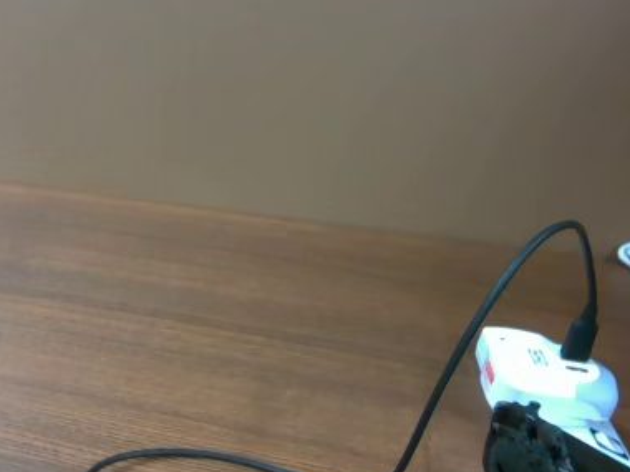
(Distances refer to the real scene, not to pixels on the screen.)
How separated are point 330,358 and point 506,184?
0.999 ft

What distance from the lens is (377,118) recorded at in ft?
1.874

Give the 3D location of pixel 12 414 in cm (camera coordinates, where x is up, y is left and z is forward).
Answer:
(-11.2, 18.8, 30.9)

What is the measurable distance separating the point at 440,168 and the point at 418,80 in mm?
97

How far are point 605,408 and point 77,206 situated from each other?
520mm

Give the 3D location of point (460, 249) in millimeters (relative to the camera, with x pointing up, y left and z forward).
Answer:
(-14, -152, 610)

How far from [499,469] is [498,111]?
51.8 centimetres

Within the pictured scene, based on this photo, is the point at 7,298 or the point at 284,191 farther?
the point at 284,191

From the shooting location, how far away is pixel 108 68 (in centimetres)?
55.2

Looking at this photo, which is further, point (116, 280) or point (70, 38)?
point (70, 38)

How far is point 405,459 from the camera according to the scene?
333 mm

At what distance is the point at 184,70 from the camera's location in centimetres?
55.2

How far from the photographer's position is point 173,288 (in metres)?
0.462

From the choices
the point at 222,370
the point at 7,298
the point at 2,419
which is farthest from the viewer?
the point at 7,298

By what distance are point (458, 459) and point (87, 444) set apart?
0.730 feet

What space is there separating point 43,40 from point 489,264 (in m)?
0.529

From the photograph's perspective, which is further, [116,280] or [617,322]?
[617,322]

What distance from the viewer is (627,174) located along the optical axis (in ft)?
1.944

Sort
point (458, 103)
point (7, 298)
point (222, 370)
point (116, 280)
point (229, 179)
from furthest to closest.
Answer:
point (229, 179) > point (458, 103) > point (116, 280) > point (7, 298) > point (222, 370)

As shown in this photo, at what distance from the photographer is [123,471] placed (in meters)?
0.290

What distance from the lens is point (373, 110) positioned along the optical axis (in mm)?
568

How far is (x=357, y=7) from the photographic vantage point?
52.3 centimetres

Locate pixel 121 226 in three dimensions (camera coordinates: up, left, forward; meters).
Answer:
(0.011, 0.209, 0.556)
